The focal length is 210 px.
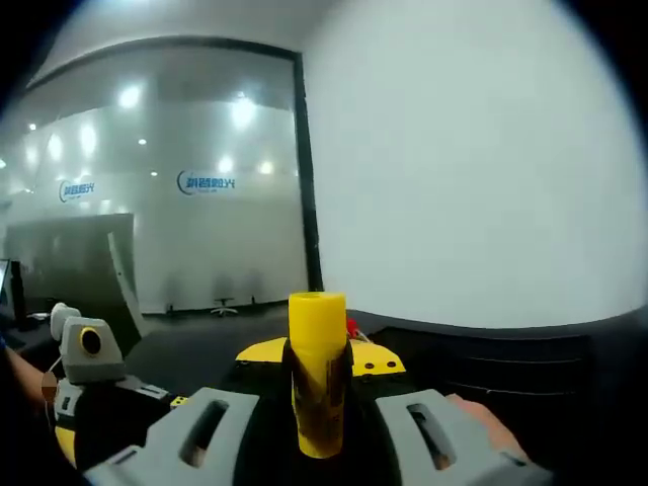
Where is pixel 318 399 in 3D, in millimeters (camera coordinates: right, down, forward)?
(-2, 81, 89)

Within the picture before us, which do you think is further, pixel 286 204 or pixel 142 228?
pixel 286 204

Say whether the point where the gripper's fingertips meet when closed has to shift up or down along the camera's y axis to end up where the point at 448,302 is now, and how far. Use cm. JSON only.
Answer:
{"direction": "down", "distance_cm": 8.5}

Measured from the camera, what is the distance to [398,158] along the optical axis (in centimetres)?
53.5

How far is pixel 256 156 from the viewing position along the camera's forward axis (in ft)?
2.796

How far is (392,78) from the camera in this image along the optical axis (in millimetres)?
505

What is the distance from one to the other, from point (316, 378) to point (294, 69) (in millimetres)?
1507

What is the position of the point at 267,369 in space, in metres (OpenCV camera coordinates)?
(-0.021, 0.051, 0.073)

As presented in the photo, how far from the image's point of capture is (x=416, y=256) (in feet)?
1.660

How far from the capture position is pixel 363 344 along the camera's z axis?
0.324ft

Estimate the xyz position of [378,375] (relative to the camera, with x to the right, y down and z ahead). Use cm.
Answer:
(2.2, 5.3, 7.1)

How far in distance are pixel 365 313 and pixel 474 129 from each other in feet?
2.007

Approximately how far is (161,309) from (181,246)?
25.2 centimetres

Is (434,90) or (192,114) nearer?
(434,90)

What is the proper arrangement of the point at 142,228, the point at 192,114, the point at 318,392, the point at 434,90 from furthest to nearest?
1. the point at 192,114
2. the point at 142,228
3. the point at 434,90
4. the point at 318,392

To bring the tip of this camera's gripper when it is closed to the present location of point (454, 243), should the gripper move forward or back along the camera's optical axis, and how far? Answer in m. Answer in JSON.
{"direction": "forward", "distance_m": 0.288}

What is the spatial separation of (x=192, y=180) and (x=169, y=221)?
183 millimetres

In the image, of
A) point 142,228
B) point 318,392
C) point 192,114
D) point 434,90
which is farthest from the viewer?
point 192,114

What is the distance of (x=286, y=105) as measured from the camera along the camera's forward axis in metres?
0.962

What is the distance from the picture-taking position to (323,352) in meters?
0.093

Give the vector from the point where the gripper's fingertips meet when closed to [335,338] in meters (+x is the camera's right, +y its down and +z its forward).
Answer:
(-0.005, -0.008, -0.030)

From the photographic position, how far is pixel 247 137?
84.0 centimetres

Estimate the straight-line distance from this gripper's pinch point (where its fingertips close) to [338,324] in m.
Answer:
0.031

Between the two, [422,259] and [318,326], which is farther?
[422,259]

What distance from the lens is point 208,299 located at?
691mm

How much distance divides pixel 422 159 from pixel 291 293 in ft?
2.240

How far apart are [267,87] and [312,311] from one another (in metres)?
1.239
